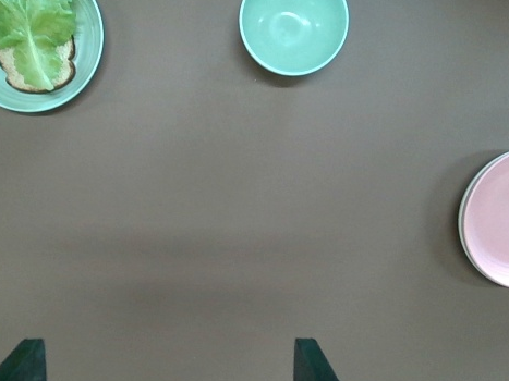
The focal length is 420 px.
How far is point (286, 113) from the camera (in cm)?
57.7
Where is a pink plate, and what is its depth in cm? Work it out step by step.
Pixel: (508, 216)
Edges: (500, 156), (500, 284)
Span in the image = 284 - 156 = 128 px
Real span ≈ 17.6 cm
Distance = focal length * real span / span in the image = 420 * 17.6 / 128 = 57.8 cm
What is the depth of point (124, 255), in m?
0.594
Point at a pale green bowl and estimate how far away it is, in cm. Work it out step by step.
Pixel: (293, 19)
Edges: (239, 20), (349, 20)
Span in the image = 349 - 239 = 110 px
Real span ≈ 13.6 cm
Distance = focal length * real span / span in the image = 420 * 13.6 / 110 = 51.9 cm
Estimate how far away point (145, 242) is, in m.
0.592
